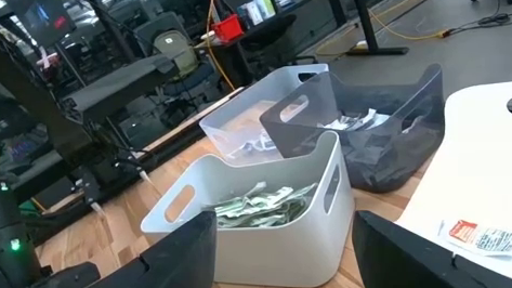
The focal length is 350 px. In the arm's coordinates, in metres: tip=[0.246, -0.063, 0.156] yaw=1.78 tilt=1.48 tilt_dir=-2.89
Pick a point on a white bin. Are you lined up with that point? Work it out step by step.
White bin: at (285, 256)
Spot straight below the gripper: below the image
Offset right in the image: about -0.046 m
Offset up in the image: about 0.138 m
Image right, in the arm's axes = (cos(yaw), sin(yaw)) = (cos(1.78), sin(1.78)) = (-0.208, 0.978)
Image up, in the arm's axes = (-sin(yaw), cos(yaw)) = (-0.978, -0.208)
Move = offset right * image right + offset up * image up = -0.046 * (-0.208, 0.978) + 0.138 * (-0.978, -0.208) = (-0.125, -0.074) m
Target = tip + move = (0.246, -0.063) + (-0.125, -0.074) = (0.121, -0.137) m
Distance to move = sqrt((-0.125)^2 + (-0.074)^2) = 0.145 m
Lined up (within 0.02 m)? 0.145 >= 0.02, so no
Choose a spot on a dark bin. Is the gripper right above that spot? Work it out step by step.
Dark bin: at (388, 148)
Spot straight below the gripper: below the image
Offset right in the image: about 0.078 m
Offset up in the image: about 0.245 m
Image right, in the arm's axes = (cos(yaw), sin(yaw)) = (cos(1.78), sin(1.78)) = (-0.208, 0.978)
Image up, in the arm's axes = (-sin(yaw), cos(yaw)) = (-0.978, -0.208)
Move = offset right * image right + offset up * image up = 0.078 * (-0.208, 0.978) + 0.245 * (-0.978, -0.208) = (-0.256, 0.025) m
Target = tip + move = (0.246, -0.063) + (-0.256, 0.025) = (-0.010, -0.038) m
Distance to move = sqrt((-0.256)^2 + 0.025^2) = 0.257 m
Lined up (within 0.02 m)? 0.257 >= 0.02, so no
